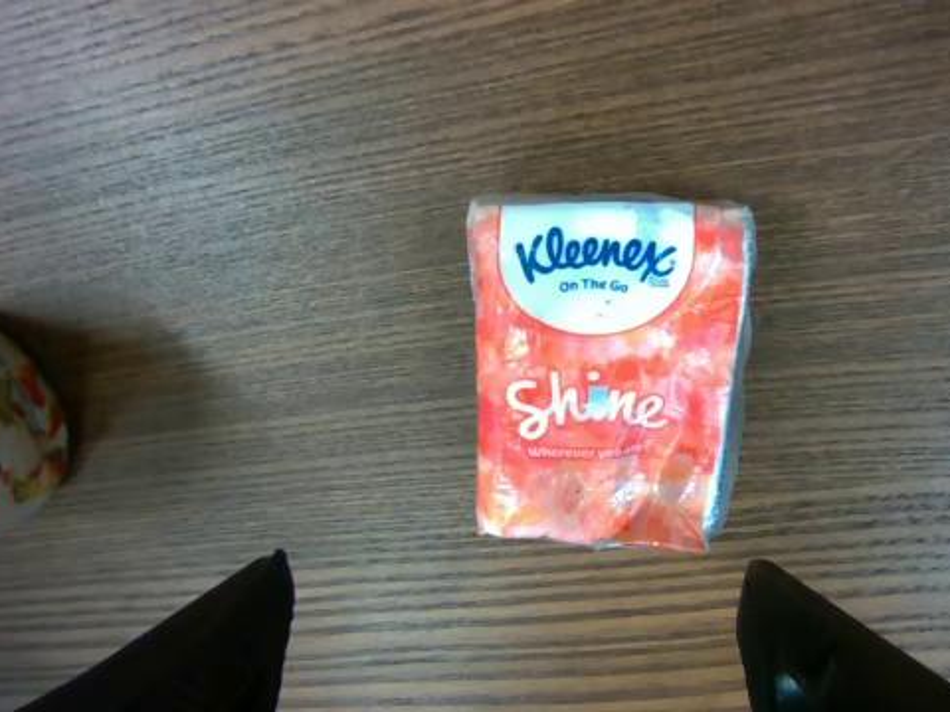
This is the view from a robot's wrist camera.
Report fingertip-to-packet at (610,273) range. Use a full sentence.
Measured at the fingertips, my distance to the packet at (610,273) is 5.9 centimeters.
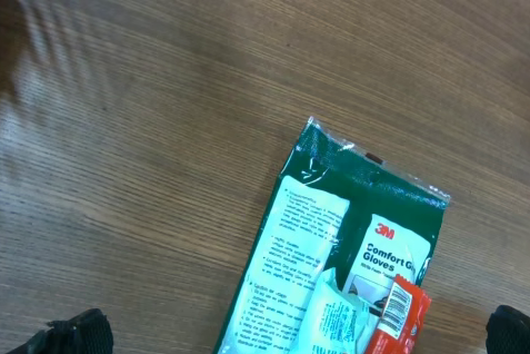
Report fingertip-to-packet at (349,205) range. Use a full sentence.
Measured at the fingertips, my distance to the packet at (349,205) is 17.5 centimeters.
